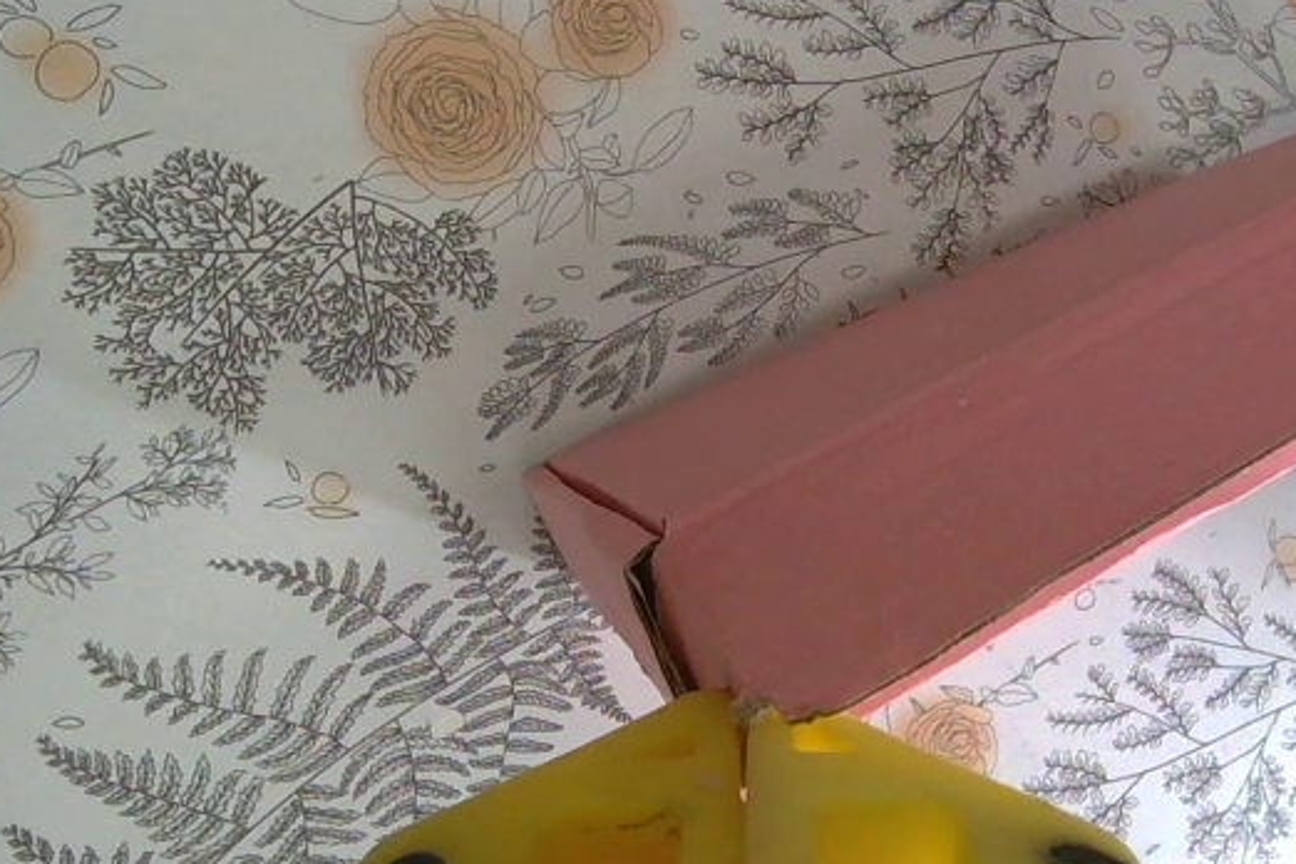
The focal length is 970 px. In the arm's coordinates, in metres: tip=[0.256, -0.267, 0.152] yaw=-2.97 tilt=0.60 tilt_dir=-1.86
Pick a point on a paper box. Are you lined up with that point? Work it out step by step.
Paper box: pixel (949, 512)
Spot straight below the gripper: (574, 586)
Gap right in the picture ≈ 0.022 m
Gap up in the picture ≈ 0.022 m
Picture right, in the arm's axes = (cos(yaw), sin(yaw)) = (cos(-2.97), sin(-2.97)) = (-0.985, -0.171)
Picture up, in the arm's axes = (-sin(yaw), cos(yaw)) = (0.171, -0.985)
Move = gap right × picture right + gap up × picture up = 0.022 × (-0.985, -0.171) + 0.022 × (0.171, -0.985) = (-0.018, -0.025) m
Goal = tip + move = (0.256, -0.267) + (-0.018, -0.025) = (0.238, -0.292) m
Length of the move = √((-0.018)² + (-0.025)²) = 0.031 m
Lined up (within 0.02 m)? 0.031 ≥ 0.02, so no
